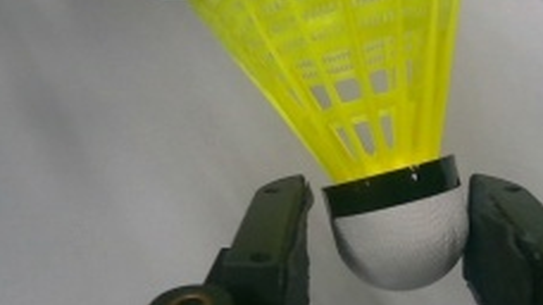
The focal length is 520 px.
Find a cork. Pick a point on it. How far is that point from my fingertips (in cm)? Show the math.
Where the fingertips would meet: pixel (385, 213), depth ≈ 11.2 cm
Cork: pixel (401, 244), depth ≈ 7.8 cm
Ahead = object depth - fingertip depth = 7.8 - 11.2 = -3.4 cm
Right of the fingertips ≈ 0.0 cm
Down from the fingertips ≈ 0.3 cm
Straight-line distance = √(ahead² + right² + down²) = √((-3.4)² + 0.0² + 0.3²) = 3.4 cm
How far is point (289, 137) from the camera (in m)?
0.168
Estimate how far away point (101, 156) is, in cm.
17.4
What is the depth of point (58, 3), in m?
0.203
